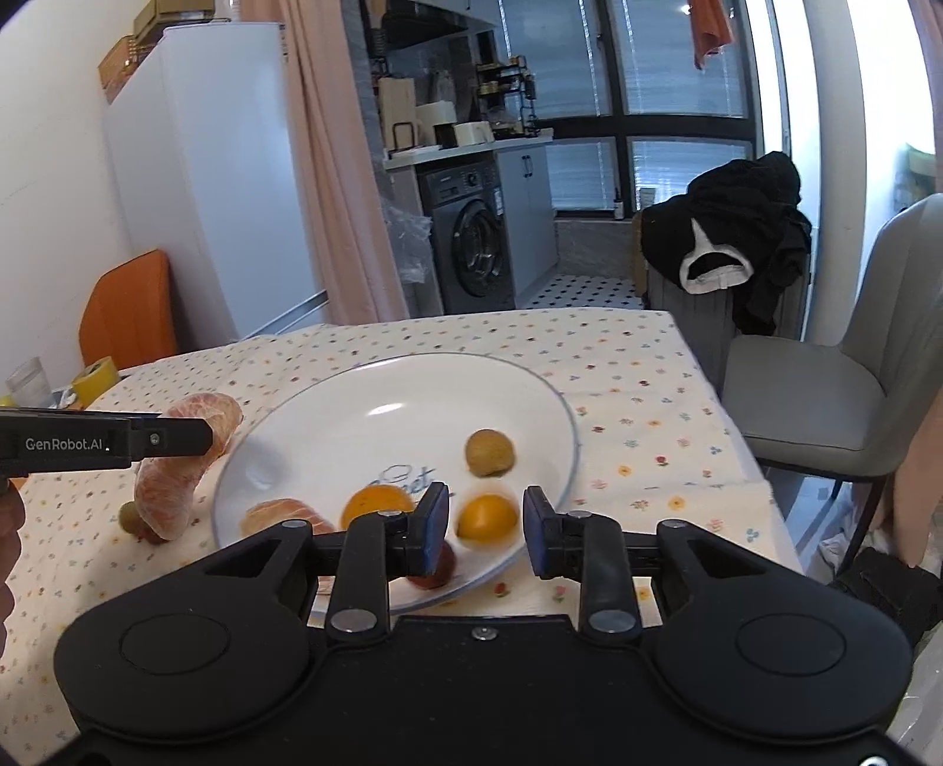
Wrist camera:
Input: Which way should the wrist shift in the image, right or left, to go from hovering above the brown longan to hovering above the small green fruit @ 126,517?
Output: left
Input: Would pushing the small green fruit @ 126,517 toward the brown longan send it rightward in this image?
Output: yes
